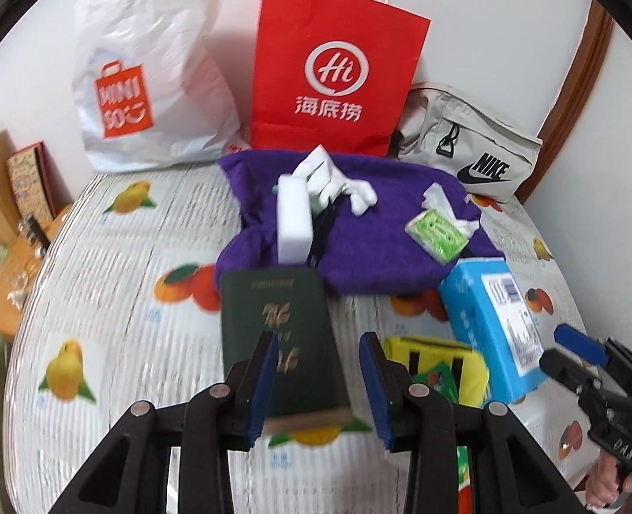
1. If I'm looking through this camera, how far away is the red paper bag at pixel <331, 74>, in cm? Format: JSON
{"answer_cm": 31.3}
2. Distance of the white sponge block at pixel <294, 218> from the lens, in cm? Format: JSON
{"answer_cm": 24.8}
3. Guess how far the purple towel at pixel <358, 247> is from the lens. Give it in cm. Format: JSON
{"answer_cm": 31.1}
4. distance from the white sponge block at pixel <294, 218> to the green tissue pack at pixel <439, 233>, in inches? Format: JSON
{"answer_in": 7.4}
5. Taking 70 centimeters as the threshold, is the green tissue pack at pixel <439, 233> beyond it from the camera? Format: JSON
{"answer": false}
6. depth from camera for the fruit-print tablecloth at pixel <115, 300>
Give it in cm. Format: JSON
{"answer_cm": 21.7}
